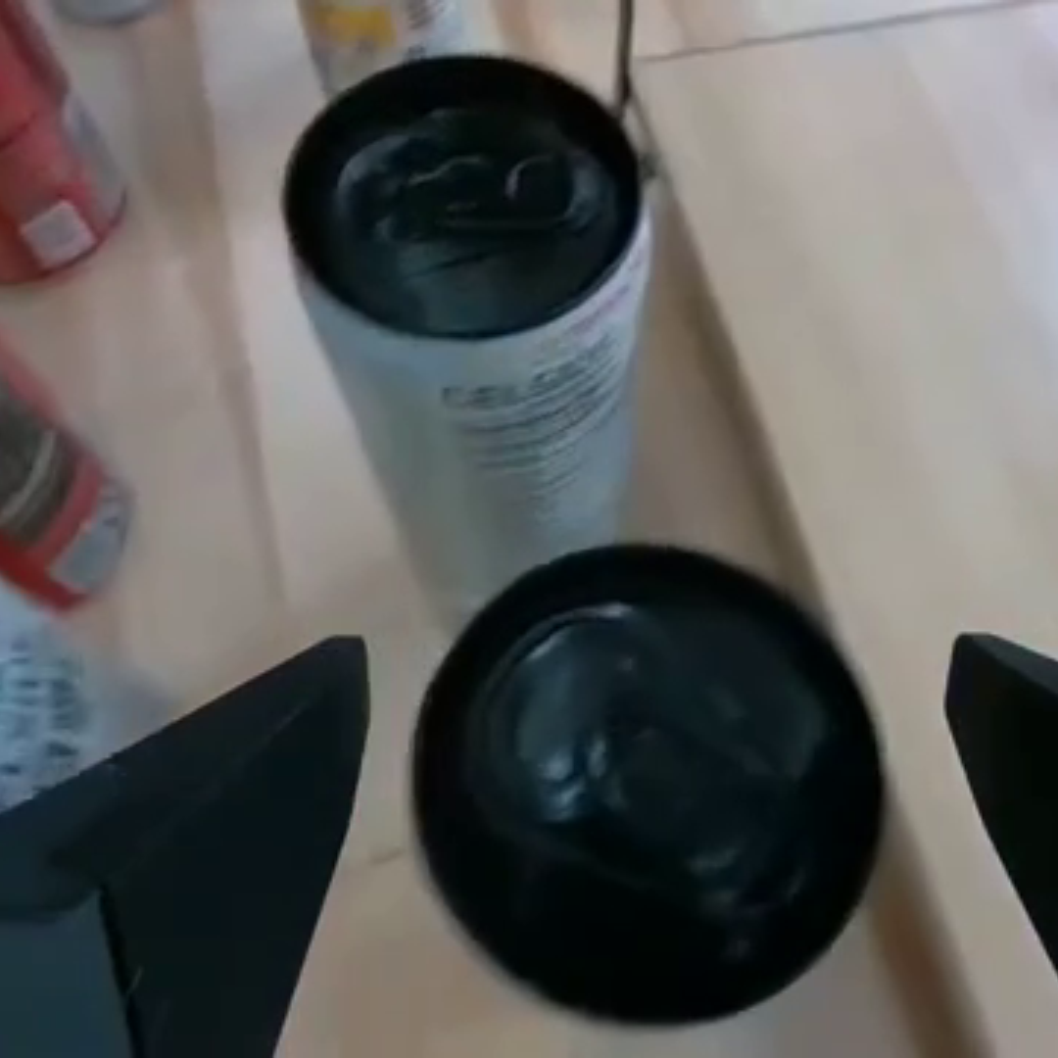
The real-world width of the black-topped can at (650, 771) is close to 5.3 cm.
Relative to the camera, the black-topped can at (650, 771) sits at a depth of 10.8 cm.
